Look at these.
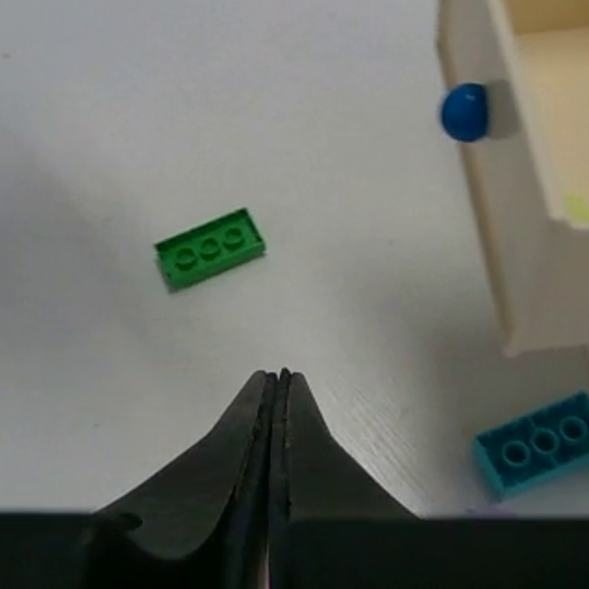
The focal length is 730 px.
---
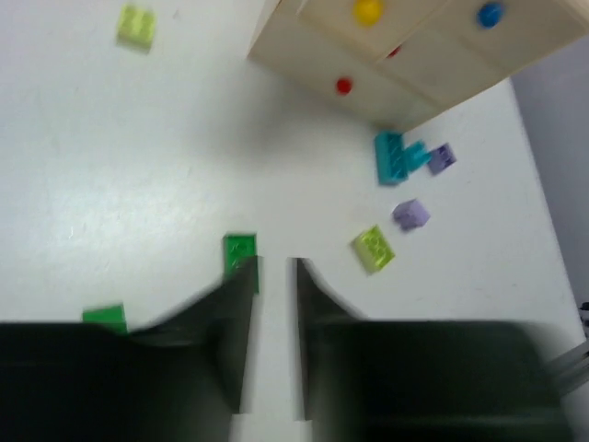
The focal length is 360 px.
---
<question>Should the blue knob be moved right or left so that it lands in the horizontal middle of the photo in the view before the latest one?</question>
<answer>left</answer>
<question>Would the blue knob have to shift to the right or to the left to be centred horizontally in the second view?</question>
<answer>left</answer>
